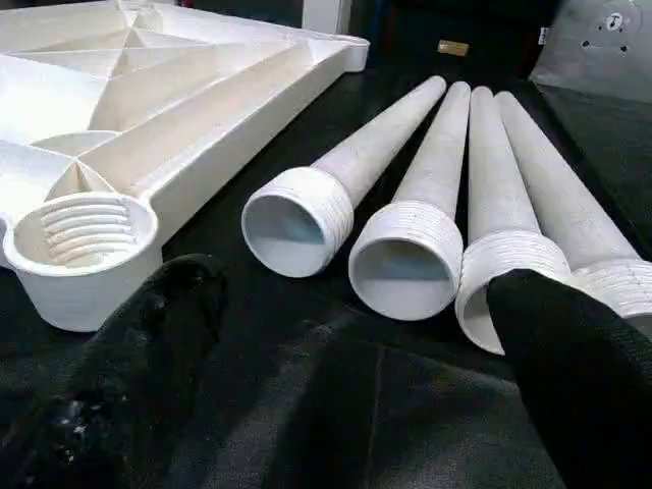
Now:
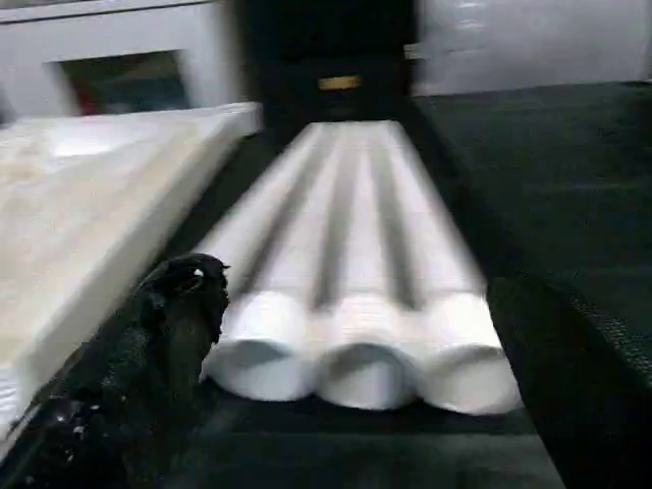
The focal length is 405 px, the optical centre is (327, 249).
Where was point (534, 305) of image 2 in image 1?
on the gripper
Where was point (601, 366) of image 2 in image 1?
on the gripper
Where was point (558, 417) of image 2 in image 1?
on the gripper
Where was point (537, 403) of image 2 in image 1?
on the gripper
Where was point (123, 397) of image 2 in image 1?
on the gripper
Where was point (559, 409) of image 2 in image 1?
on the gripper
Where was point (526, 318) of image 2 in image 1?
on the gripper
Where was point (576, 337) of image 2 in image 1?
on the gripper
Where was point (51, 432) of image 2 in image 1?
on the gripper
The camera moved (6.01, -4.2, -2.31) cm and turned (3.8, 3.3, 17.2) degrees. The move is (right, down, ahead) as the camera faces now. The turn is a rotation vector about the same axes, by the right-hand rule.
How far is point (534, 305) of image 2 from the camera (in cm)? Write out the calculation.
In image 1: it moves with the camera, so can't triangulate
Depth ≈ 8.2 cm
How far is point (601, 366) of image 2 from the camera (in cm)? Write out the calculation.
In image 1: it moves with the camera, so can't triangulate
Depth ≈ 6.5 cm
